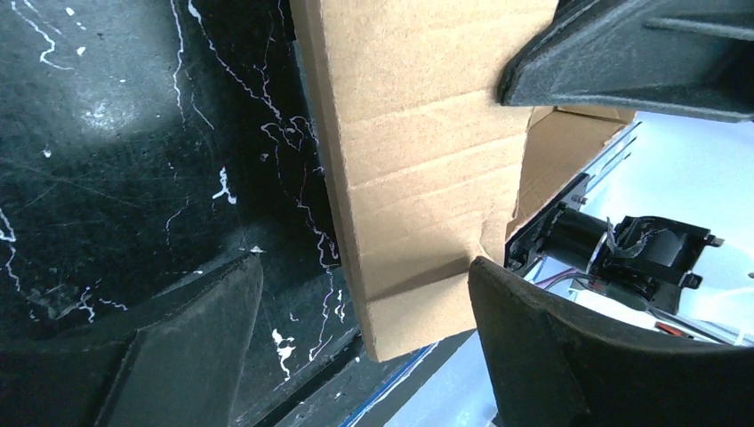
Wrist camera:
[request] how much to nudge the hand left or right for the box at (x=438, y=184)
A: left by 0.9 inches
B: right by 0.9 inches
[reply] B
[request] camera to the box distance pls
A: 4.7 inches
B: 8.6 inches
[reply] A
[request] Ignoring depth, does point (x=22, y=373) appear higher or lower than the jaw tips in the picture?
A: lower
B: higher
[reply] A
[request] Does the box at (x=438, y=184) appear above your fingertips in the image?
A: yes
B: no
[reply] A
